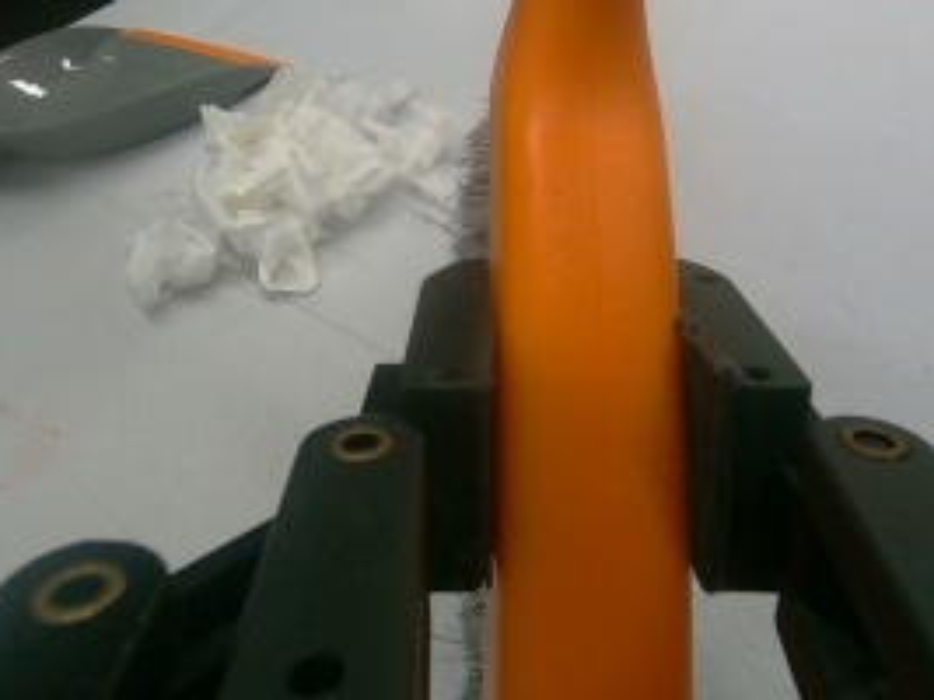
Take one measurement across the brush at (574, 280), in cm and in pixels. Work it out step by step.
Physical span ~ 2.2 cm
Edge pixels: (493, 285), (674, 276)
Apparent span = sqrt((674 - 493)**2 + (285 - 276)**2) = 181 px
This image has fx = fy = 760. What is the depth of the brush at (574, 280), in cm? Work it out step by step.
Distance from the camera = focal length * physical span / apparent span = 760 * 2.2 / 181 = 9.2 cm
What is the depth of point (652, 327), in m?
0.09
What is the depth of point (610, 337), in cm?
8.6
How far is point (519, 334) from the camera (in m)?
0.09
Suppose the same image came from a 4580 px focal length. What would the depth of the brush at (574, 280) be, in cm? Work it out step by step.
Distance from the camera = focal length * physical span / apparent span = 4580 * 2.2 / 181 = 55.7 cm
